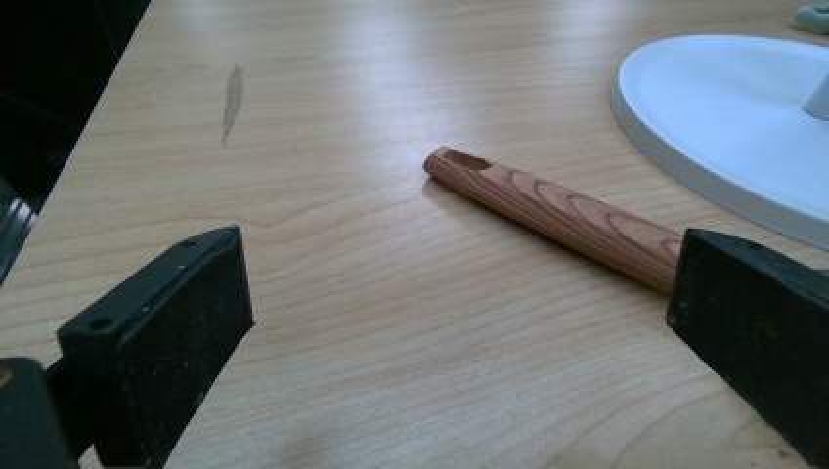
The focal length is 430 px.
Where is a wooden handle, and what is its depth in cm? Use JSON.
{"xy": [628, 243], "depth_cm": 14.3}
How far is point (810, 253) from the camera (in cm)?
16.5
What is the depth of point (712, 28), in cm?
34.1
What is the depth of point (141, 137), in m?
0.212
